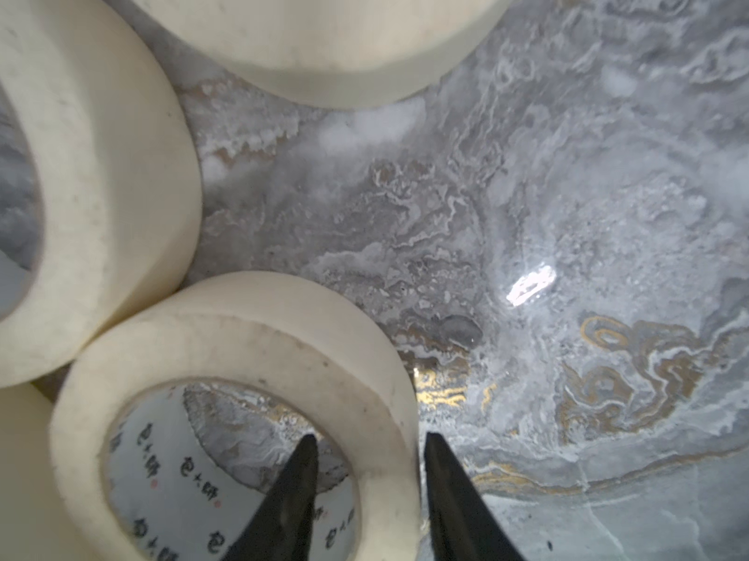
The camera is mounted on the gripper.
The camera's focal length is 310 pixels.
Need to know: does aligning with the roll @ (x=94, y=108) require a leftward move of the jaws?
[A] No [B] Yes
B
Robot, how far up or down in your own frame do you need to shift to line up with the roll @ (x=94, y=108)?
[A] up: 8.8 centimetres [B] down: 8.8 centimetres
A
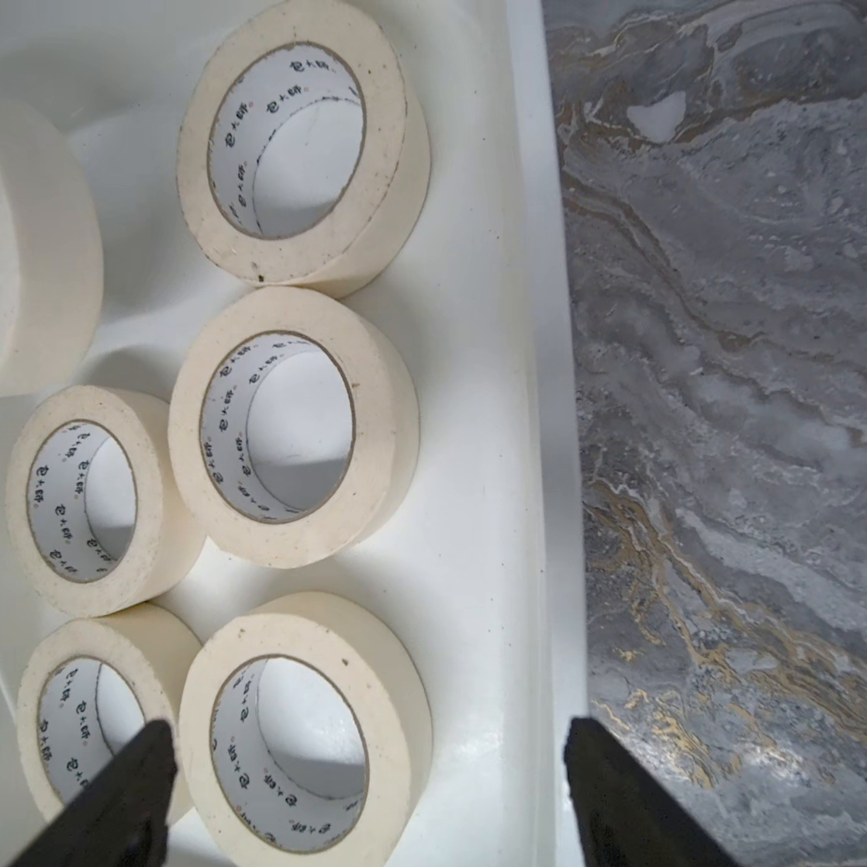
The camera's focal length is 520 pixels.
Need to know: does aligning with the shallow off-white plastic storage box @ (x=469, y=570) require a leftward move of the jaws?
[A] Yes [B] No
B
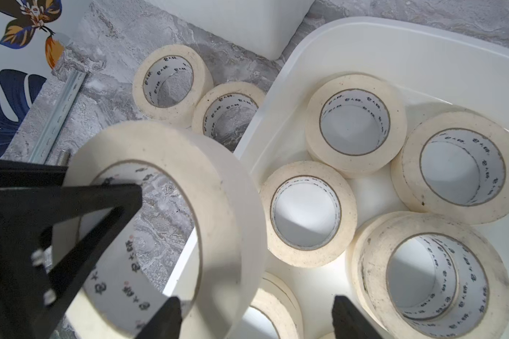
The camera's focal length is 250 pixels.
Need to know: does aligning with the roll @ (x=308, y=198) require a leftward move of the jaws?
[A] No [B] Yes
A
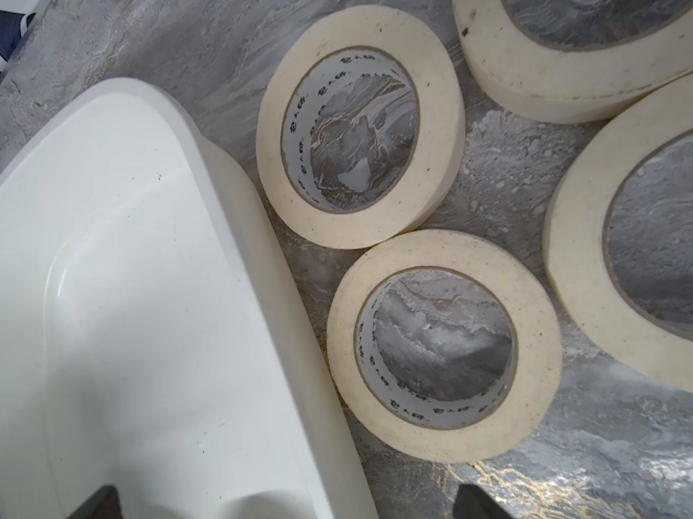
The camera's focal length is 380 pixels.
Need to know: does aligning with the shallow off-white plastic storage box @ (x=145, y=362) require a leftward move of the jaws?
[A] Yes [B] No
A
